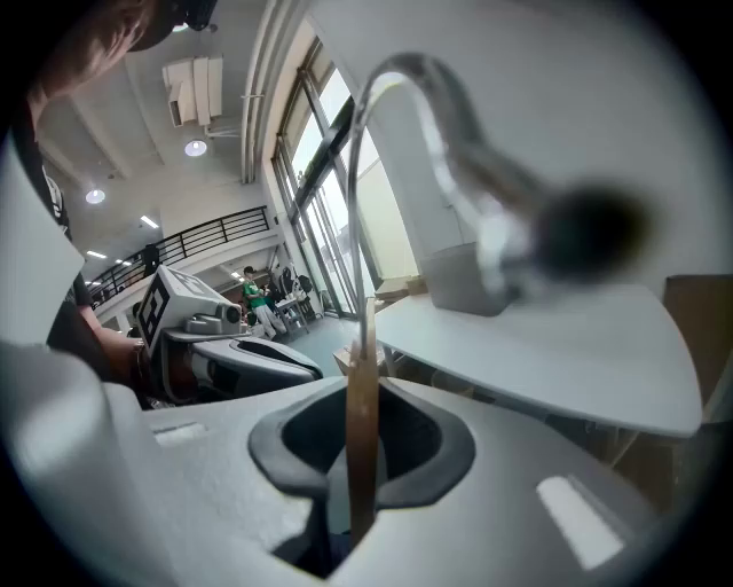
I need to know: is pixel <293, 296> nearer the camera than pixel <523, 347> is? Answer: No
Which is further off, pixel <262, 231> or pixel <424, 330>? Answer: pixel <262, 231>
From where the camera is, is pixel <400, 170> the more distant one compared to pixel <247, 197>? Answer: No
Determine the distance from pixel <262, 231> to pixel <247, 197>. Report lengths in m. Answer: 1.19
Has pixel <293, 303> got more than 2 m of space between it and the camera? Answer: Yes
